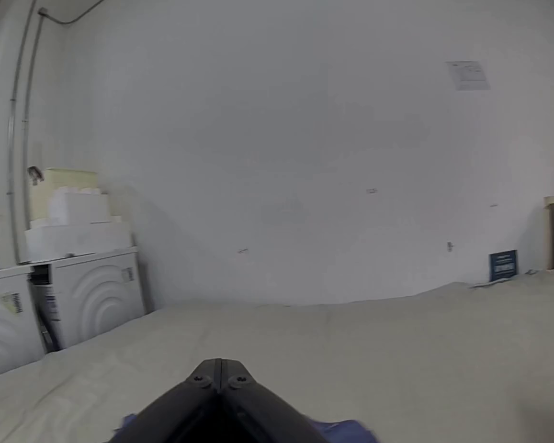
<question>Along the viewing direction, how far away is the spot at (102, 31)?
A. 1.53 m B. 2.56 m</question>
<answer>A.</answer>
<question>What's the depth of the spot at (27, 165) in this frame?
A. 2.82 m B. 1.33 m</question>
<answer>B.</answer>
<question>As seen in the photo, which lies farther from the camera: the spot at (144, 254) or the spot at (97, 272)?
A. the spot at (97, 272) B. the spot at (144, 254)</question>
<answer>B.</answer>
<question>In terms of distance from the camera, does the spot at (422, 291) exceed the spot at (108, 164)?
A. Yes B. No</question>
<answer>B.</answer>
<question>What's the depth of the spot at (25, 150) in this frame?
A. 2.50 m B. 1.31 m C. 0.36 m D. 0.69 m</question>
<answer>B.</answer>
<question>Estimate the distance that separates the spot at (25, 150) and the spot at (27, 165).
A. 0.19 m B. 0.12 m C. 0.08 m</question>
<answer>B.</answer>
